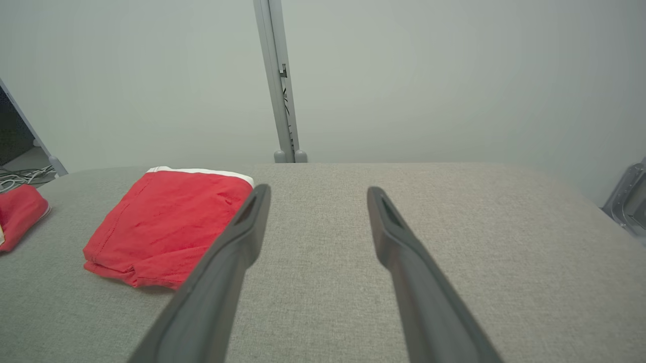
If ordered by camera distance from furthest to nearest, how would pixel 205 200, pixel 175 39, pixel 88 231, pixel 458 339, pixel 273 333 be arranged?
pixel 175 39
pixel 88 231
pixel 205 200
pixel 273 333
pixel 458 339

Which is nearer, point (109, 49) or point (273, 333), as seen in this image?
point (273, 333)

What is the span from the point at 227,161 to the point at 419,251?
2.728 feet

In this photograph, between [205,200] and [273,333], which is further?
[205,200]

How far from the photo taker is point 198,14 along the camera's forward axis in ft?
1.965

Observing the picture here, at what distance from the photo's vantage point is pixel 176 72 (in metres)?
0.689

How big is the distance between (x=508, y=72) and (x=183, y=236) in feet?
2.456

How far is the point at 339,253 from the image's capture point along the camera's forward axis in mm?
276

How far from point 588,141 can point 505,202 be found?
0.575 meters

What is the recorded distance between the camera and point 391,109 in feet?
2.181

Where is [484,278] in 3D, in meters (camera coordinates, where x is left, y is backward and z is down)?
(-0.165, -0.241, 0.101)

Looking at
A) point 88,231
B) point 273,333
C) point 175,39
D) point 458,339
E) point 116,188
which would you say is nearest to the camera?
point 458,339

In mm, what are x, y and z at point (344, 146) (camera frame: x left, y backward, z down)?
(-73, -749, -97)

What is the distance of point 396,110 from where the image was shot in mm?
665

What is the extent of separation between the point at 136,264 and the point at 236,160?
619 millimetres

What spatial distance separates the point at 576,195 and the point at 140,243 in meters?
0.581

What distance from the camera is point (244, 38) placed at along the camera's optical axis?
2.022ft

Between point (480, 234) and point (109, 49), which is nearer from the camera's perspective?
point (480, 234)

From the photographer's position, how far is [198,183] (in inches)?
12.79

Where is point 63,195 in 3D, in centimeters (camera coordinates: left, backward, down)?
(48.8, -44.6, 3.4)

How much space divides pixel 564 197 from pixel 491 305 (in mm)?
247

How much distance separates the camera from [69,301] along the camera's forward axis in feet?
0.827

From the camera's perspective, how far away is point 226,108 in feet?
2.392
